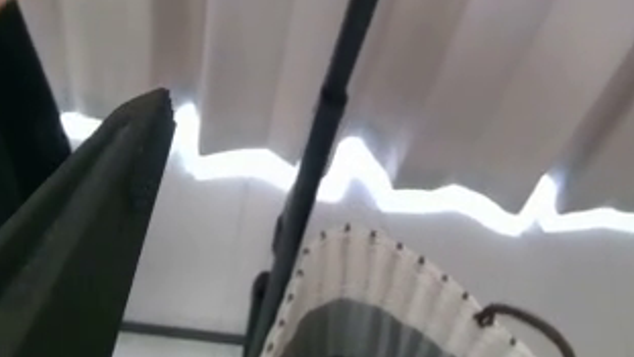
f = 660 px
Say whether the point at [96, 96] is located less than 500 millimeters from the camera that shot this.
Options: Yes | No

No

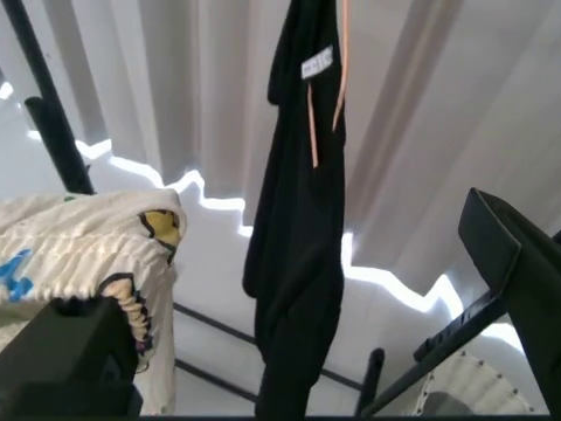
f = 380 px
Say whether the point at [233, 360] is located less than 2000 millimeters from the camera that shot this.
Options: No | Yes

Yes

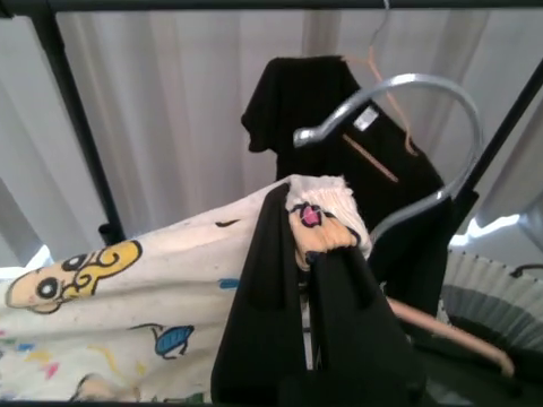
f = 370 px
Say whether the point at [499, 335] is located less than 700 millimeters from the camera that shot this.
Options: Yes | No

No

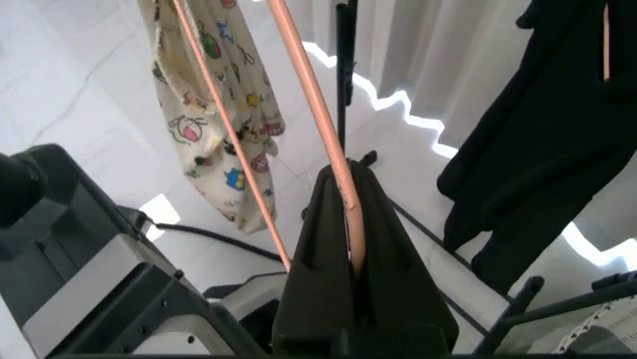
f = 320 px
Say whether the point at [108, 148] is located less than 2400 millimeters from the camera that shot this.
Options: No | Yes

Yes

